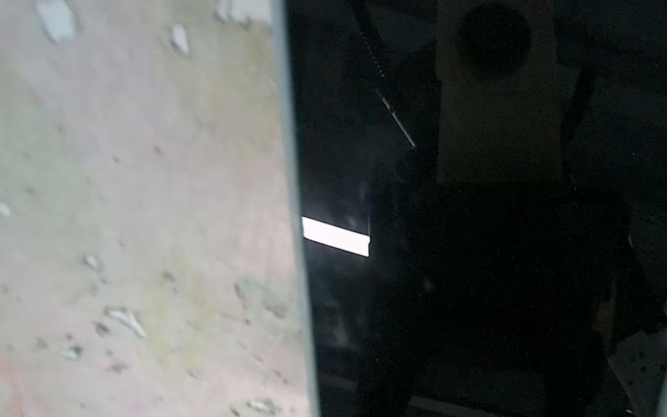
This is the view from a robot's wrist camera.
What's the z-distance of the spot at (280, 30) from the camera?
Roughly 8.6 centimeters.

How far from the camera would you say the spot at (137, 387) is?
Roughly 12.8 centimeters.

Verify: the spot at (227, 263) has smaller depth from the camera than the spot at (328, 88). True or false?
False.

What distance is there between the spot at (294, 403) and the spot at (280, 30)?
Roughly 8.1 centimeters.

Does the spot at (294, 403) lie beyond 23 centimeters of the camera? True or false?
False.

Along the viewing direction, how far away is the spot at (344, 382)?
Roughly 10.7 centimeters.

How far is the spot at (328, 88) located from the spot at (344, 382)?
Roughly 6.4 centimeters.

